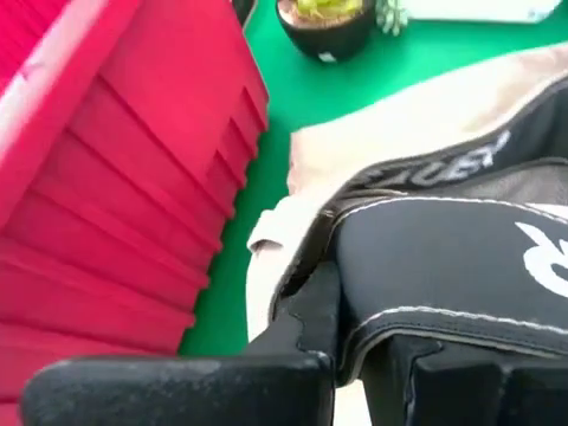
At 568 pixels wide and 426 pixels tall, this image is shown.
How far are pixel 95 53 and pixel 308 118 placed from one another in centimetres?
24.2

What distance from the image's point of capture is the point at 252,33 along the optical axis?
1.545 ft

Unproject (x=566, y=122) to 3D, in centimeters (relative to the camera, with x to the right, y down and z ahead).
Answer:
(12.7, -4.1, 16.2)

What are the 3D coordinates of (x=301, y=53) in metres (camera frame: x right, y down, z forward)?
(0.020, -0.179, 0.431)

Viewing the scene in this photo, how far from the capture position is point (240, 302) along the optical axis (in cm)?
32.5

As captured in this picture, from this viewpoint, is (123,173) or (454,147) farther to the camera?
(123,173)

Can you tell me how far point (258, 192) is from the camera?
368mm

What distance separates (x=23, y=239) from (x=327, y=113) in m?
0.287

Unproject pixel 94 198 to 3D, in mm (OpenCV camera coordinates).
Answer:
(-99, -8, 208)

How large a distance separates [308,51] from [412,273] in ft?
1.237

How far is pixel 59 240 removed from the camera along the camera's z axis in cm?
18.9

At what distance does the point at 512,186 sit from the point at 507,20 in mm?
289

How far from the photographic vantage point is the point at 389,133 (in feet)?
1.063

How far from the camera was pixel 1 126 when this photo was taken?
0.490ft

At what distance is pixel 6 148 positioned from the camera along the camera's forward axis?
145 millimetres

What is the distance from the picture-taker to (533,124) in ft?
0.523

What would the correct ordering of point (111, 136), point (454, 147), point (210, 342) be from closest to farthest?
point (454, 147) < point (111, 136) < point (210, 342)

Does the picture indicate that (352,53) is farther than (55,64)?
Yes

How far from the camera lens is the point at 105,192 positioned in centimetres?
21.5

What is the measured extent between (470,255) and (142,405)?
71mm

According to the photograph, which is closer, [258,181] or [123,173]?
[123,173]

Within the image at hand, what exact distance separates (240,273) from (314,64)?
24.1 cm

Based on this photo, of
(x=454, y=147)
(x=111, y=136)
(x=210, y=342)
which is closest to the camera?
(x=454, y=147)
